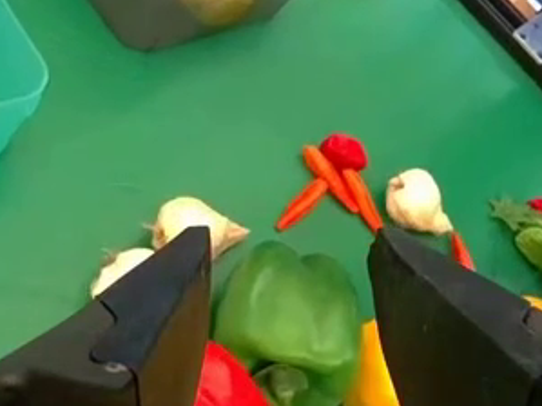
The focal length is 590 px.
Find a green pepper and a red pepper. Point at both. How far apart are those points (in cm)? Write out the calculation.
Green pepper: pixel (290, 309), depth ≈ 28.3 cm
Red pepper: pixel (343, 147), depth ≈ 43.5 cm
Gap across the image ≈ 9.8 cm
Depth gap = 43.5 − 28.3 = 15.2 cm
Distance = √(gap across the image² + depth gap²) = √(9.8² + 15.2²) = 18.1 cm
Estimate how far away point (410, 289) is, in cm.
8.3
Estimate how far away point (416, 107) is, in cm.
54.3
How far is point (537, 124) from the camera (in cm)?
63.0
